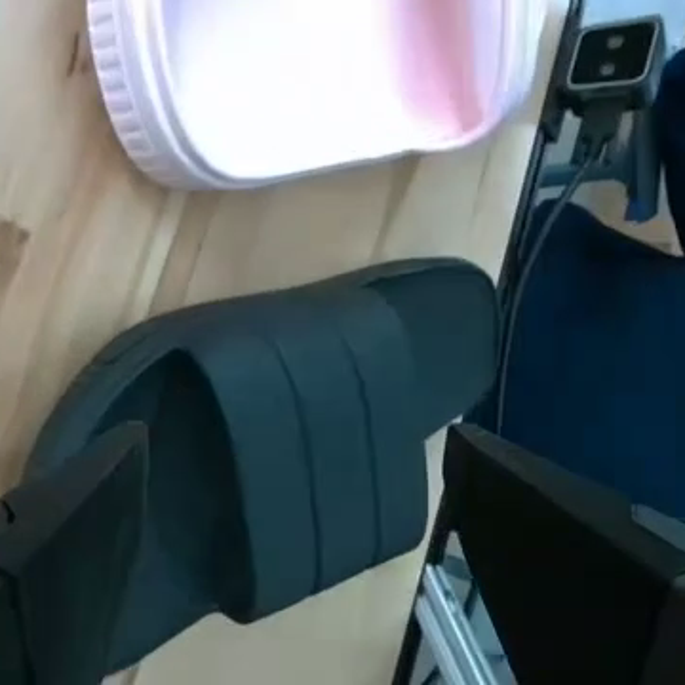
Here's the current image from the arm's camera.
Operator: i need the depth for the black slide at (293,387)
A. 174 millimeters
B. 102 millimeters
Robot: A
